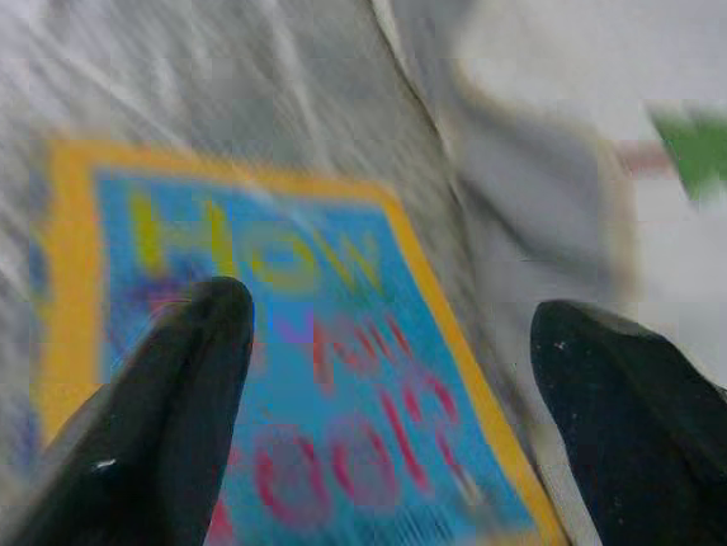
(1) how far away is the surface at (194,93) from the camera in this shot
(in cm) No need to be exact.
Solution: 27 centimeters.
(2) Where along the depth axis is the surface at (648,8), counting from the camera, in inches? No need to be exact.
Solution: 9 inches.
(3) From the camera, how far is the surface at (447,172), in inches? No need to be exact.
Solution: 13 inches.
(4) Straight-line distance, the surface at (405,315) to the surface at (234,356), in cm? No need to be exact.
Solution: 14 centimeters.
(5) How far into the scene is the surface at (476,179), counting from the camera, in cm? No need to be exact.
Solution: 28 centimeters.
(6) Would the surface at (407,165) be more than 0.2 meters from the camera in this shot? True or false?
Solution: True.
